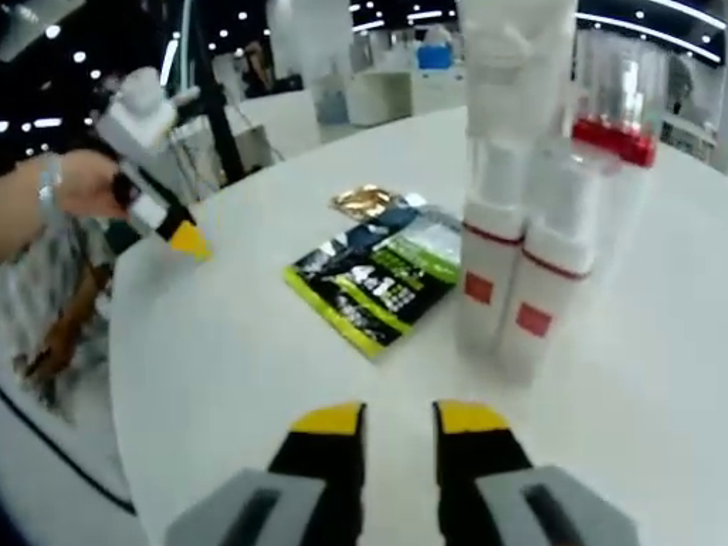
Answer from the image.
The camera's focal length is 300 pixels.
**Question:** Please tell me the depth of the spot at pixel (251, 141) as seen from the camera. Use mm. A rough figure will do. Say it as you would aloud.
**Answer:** one thousand seven hundred ten millimetres

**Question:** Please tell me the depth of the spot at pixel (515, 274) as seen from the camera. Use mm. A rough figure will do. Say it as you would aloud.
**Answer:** one hundred eleven millimetres

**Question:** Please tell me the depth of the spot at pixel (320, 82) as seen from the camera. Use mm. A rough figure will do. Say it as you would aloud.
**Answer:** three thousand four hundred thirty-seven millimetres

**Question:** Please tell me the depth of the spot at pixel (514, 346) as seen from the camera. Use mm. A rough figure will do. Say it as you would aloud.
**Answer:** one hundred twenty-nine millimetres

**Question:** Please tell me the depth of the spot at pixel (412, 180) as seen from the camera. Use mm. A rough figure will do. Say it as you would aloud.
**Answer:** three hundred fifty-nine millimetres

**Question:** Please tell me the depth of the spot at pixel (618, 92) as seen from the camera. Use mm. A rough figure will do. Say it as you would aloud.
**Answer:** sixty-four millimetres

